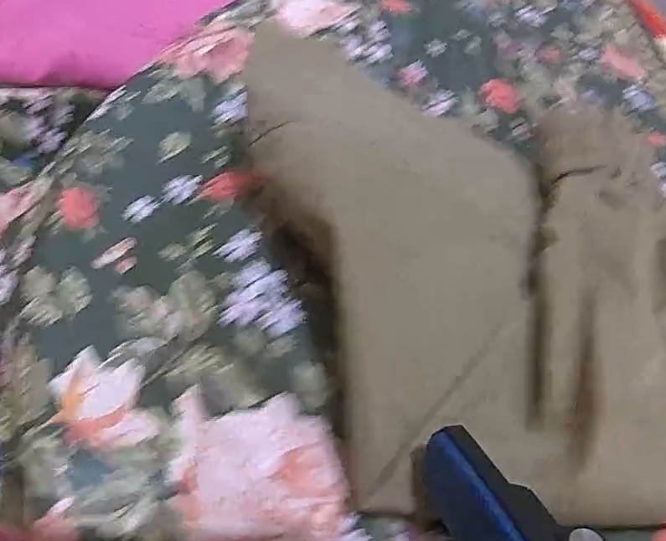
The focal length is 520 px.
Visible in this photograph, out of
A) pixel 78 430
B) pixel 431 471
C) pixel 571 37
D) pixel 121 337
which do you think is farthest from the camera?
pixel 571 37

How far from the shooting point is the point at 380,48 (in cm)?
28.5

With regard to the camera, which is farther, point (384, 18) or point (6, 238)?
point (384, 18)

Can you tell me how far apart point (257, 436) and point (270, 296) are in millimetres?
47

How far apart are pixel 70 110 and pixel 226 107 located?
0.388ft

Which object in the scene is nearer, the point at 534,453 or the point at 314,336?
the point at 534,453

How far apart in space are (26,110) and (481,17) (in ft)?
1.045

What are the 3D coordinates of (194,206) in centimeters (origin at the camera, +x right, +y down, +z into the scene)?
(-5.4, -2.6, 19.6)

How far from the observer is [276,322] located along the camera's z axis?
0.159 meters

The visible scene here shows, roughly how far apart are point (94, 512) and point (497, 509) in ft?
0.342

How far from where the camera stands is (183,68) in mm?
249

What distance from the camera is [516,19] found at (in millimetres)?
449

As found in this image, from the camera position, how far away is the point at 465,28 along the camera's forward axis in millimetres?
319

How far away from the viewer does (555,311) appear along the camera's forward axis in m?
0.149

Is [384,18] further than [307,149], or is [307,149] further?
[384,18]

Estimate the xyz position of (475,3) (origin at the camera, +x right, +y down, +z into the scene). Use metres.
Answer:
(0.118, -0.198, 0.344)

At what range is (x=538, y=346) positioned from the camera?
14.5 centimetres

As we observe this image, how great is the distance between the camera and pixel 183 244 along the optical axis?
7.22 inches

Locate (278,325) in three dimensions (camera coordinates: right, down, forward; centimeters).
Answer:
(-1.7, 1.7, 15.8)

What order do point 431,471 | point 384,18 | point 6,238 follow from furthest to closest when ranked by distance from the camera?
point 384,18 > point 6,238 > point 431,471

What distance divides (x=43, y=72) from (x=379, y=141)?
0.252 m

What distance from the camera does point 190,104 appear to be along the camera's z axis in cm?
24.0

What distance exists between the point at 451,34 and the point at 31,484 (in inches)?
13.15
